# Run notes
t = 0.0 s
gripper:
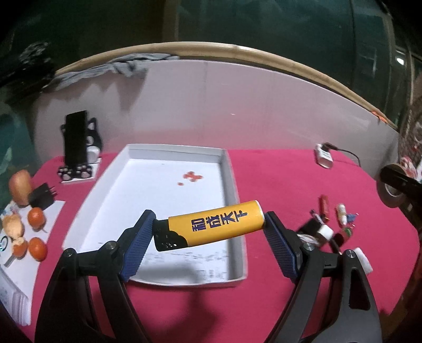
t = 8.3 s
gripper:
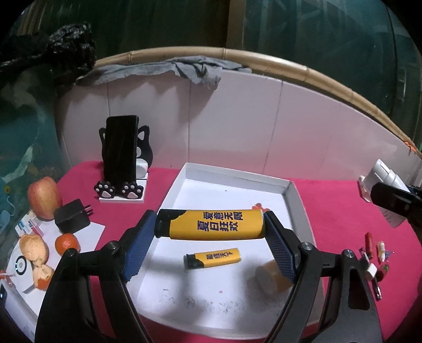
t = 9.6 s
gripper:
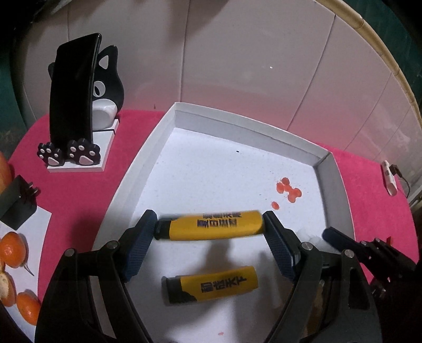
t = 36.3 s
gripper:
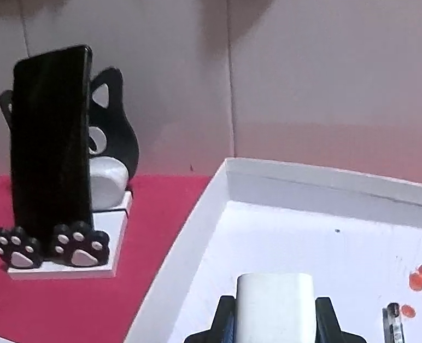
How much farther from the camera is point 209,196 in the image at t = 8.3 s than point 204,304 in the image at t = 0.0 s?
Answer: 0.182 m
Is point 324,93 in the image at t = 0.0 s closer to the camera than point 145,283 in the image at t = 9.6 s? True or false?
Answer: false
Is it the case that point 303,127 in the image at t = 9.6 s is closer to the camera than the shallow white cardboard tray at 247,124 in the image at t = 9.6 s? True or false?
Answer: false
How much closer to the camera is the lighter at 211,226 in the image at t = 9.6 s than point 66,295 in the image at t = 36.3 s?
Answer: 0.116 m
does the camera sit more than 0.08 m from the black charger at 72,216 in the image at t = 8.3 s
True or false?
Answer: true
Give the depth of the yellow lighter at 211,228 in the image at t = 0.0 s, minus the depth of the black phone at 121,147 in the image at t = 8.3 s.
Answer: -0.183 m
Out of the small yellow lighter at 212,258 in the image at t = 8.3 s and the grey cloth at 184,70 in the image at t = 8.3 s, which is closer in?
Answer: the small yellow lighter
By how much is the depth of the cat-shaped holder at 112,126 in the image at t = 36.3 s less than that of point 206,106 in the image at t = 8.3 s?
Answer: 0.052 m
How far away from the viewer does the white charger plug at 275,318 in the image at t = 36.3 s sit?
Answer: approx. 0.091 m
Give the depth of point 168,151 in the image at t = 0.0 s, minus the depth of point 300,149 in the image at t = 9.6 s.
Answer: 0.173 m
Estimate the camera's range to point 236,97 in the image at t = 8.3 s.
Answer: approx. 0.311 m
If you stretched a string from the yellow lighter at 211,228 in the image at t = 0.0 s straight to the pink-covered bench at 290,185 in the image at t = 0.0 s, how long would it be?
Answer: approx. 0.317 m
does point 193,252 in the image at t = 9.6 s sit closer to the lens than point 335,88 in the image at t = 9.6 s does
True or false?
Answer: true
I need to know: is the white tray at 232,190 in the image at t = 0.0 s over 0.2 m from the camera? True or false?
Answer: true
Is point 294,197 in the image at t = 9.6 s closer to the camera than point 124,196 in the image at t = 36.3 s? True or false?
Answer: true
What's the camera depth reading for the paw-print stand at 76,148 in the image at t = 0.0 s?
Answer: approx. 0.287 m
